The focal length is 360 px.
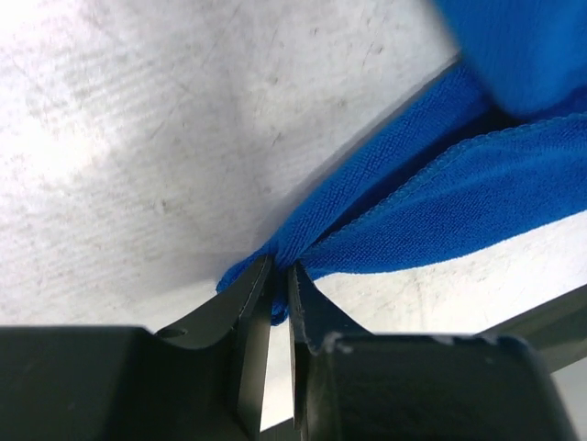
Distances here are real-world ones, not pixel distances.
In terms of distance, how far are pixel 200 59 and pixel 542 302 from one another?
274 mm

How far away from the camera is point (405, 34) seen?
0.12m

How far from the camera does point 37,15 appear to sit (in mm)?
87

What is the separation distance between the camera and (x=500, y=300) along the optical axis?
0.770 feet

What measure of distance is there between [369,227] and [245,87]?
7.5cm

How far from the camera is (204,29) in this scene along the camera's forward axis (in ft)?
0.33

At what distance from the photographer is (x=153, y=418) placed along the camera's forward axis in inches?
1.53

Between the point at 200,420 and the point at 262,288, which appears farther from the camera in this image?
the point at 262,288

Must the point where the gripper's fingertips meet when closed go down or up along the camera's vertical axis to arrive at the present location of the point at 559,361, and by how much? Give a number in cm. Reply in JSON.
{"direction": "down", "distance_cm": 10.8}

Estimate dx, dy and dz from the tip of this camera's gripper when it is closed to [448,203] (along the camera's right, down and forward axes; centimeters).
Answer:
(7.4, -2.6, 0.8)

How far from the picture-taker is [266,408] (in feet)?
0.74

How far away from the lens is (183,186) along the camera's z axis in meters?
0.12

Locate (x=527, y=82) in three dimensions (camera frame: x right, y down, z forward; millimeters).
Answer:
(84, -51, 127)

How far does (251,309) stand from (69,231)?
0.07 m

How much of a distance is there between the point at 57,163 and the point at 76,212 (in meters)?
0.02

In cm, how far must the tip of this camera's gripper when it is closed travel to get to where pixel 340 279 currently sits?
4.0

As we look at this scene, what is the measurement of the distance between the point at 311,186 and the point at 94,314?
101 mm

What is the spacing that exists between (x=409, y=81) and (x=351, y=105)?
2.3 cm

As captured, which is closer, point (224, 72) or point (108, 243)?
point (224, 72)

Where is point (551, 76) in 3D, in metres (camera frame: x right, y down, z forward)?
(0.093, -0.053, 0.127)

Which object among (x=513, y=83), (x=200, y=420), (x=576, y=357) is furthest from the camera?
(x=576, y=357)

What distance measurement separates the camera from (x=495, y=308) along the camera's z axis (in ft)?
0.78

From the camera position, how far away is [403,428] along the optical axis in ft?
0.09

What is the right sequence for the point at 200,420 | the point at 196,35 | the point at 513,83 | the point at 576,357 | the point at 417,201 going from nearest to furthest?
the point at 200,420
the point at 196,35
the point at 513,83
the point at 417,201
the point at 576,357

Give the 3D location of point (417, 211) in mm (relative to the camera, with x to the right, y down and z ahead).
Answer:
(54, -6, 155)

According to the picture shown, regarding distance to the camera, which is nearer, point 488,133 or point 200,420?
point 200,420

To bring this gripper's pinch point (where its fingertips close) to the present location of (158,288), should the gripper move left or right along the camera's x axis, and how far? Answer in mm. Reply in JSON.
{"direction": "left", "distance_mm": 49}
